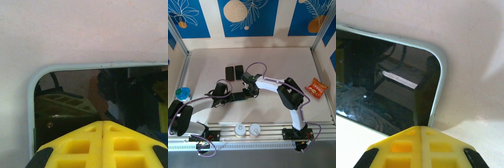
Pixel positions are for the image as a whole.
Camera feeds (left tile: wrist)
Q1. up/down in my cam frame to face the pale case at (113, 63)
A1. up

Q2. What forward advance puts the fingertips level with the pale case at (113, 63) (centimeters)?
A2. 2.7

Q3. Determine the left-right offset of the pale case at (113, 63) from the fingertips. [centimeters]
A3. 0.7 to the right

